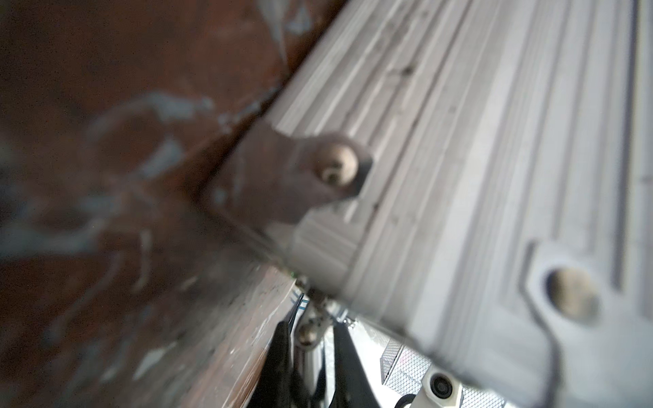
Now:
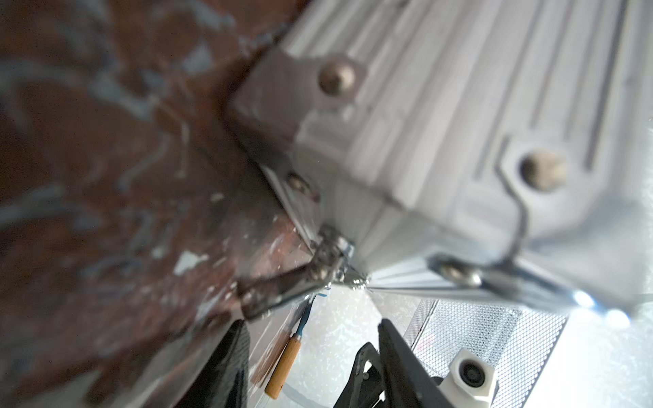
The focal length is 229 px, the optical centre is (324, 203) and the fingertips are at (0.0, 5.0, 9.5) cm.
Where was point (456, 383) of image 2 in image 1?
[427, 396]
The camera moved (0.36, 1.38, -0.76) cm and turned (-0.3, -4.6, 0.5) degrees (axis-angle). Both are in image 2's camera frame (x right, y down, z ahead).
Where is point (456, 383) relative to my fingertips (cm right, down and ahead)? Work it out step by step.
Same point in image 1: (427, 396)
Lens distortion: small, but non-square pixels can throw off triangulation
Estimated depth ≈ 22.6 cm
Right of the camera ≈ 13.0 cm
Down from the camera ≈ 16.7 cm
From the fingertips = (right, down, depth) − fingertips = (13.0, 16.7, 22.6) − (0.0, 5.0, 9.5) = (13.0, 11.7, 13.1) cm
If I closed now, would that point be between the fingertips? no
